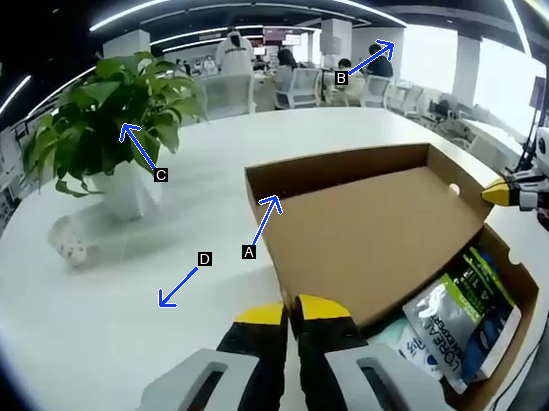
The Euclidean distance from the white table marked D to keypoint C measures 26 cm.
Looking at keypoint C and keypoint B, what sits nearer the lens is keypoint C.
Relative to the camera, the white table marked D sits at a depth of 22 cm.
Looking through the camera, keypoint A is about 22 cm away.
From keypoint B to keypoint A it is 634 cm.
